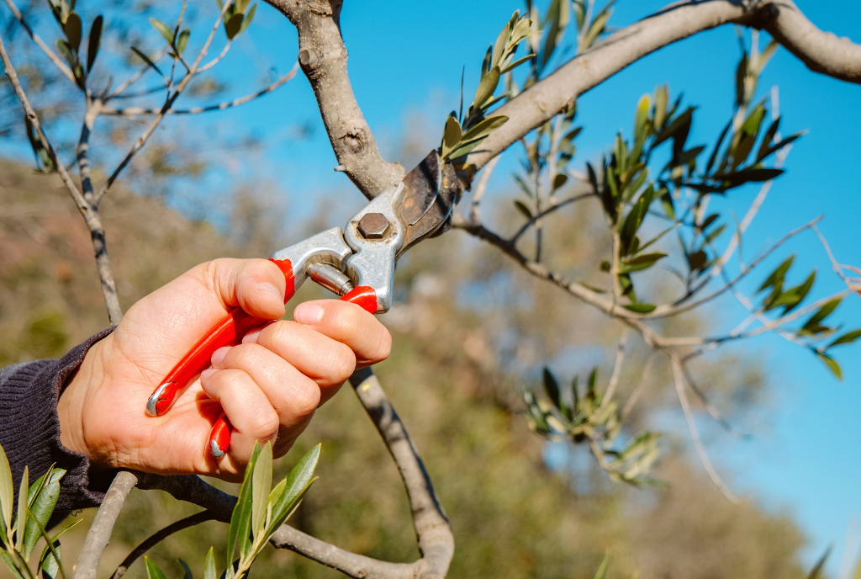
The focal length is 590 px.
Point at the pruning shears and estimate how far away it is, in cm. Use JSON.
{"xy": [335, 269], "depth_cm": 31.0}
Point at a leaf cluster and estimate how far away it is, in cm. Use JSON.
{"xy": [485, 98], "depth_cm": 28.4}
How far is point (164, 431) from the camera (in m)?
0.266
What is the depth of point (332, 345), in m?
0.249
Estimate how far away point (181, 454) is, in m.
0.257
